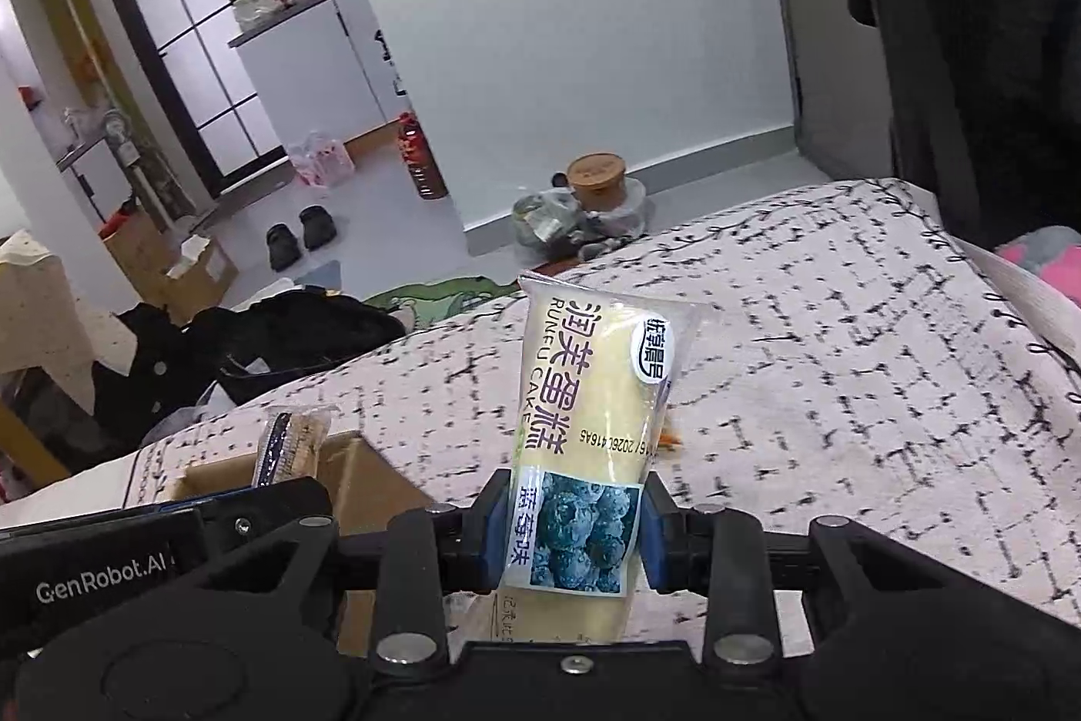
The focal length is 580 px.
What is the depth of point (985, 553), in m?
0.210
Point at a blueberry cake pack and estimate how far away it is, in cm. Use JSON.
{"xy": [600, 356], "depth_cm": 13.9}
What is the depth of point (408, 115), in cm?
163.6
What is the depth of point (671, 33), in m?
1.222
